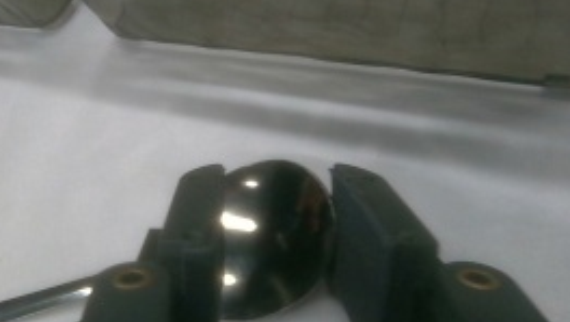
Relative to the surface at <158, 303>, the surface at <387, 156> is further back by 58 millimetres.
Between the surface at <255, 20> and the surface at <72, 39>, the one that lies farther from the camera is the surface at <72, 39>.
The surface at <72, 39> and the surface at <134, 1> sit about 55 millimetres from each other.
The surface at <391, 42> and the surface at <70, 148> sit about 107 millimetres from each other.
